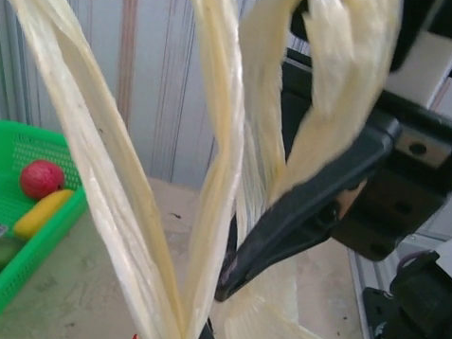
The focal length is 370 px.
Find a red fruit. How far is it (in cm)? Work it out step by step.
Location: (41, 177)
Endpoints: (21, 188), (60, 167)
Span in the image = sqrt((60 - 21)^2 + (188 - 167)^2) = 44 px
Actual span: about 7.1 cm
Depth = focal length * actual span / span in the image = 370 * 7.1 / 44 = 59.7 cm
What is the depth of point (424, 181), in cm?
14.5
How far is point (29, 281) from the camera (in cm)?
50.0
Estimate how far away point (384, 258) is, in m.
0.17
